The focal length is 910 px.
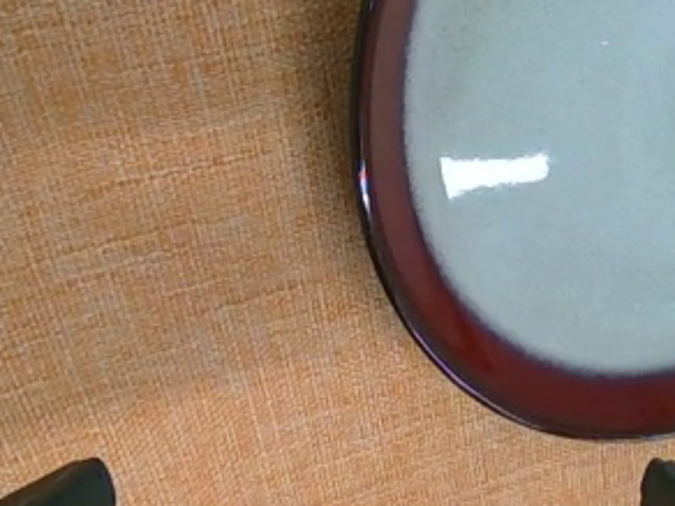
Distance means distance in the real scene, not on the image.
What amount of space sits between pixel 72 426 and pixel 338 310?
0.070 metres

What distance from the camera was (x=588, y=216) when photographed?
0.756 ft

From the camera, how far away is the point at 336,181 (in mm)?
215

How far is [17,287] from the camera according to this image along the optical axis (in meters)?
0.200

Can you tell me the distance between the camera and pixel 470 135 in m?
0.212

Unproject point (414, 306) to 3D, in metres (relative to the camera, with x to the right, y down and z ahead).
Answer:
(0.018, 0.013, 0.212)

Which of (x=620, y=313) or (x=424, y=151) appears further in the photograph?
(x=620, y=313)

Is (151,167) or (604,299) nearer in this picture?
(151,167)

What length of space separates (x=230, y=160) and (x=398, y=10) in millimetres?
48

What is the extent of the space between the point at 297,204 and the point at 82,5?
0.062 m

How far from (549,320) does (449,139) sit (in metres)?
0.060

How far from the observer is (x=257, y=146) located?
20.6cm

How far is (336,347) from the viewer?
233mm

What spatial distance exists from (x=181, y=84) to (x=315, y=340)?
71 mm

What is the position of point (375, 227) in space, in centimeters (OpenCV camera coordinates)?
(0.8, -0.5, 20.1)

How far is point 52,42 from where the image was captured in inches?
7.33

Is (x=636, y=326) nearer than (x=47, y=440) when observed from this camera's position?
No

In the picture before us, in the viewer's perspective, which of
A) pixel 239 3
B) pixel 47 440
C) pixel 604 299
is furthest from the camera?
pixel 604 299

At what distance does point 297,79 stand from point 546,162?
0.208 ft

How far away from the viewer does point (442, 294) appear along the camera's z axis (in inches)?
8.69

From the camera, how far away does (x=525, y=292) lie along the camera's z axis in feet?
0.766

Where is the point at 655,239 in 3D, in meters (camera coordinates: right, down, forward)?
(0.085, -0.004, 0.240)

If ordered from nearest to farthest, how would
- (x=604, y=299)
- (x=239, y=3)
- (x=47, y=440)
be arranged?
(x=239, y=3)
(x=47, y=440)
(x=604, y=299)
